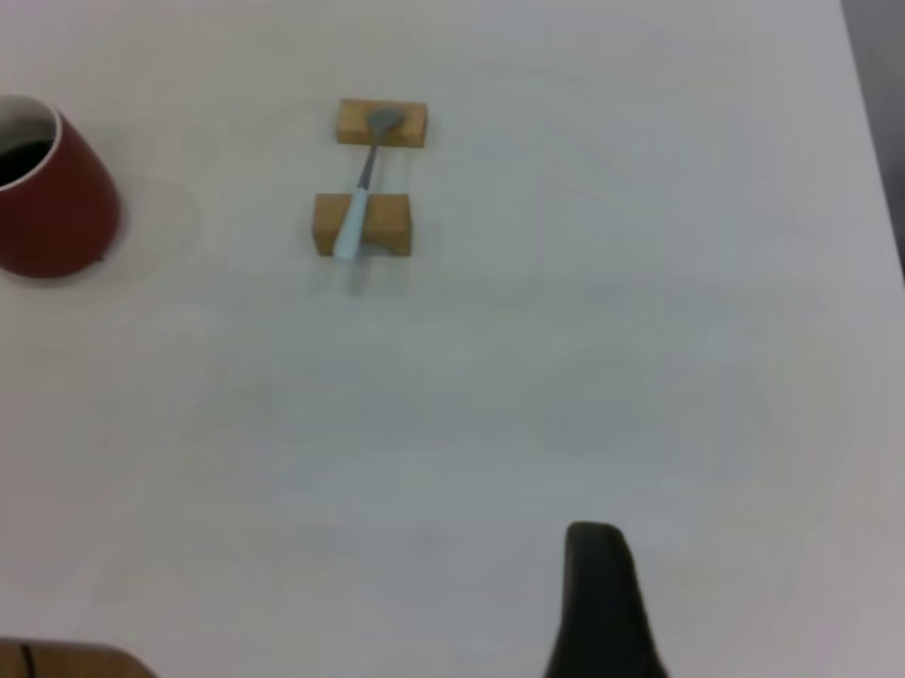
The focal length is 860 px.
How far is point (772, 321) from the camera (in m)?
0.532
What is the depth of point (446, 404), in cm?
50.5
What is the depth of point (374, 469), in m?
0.486
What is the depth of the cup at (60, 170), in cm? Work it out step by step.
Physical size ≈ 10.0 cm
Edge pixels: (60, 113), (60, 276)
Apparent size = 276 - 113 = 163 px
Depth = focal length · physical size / apparent size = 860 · 10.0 / 163 = 52.8 cm
